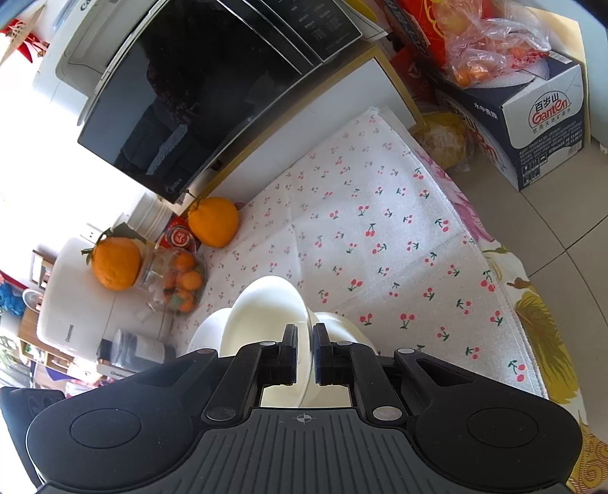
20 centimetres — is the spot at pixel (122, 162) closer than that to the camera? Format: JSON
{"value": false}
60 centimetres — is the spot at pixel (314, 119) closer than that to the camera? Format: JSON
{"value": true}
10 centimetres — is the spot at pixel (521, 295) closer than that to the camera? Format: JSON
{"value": false}
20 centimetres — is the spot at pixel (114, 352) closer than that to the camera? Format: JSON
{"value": false}
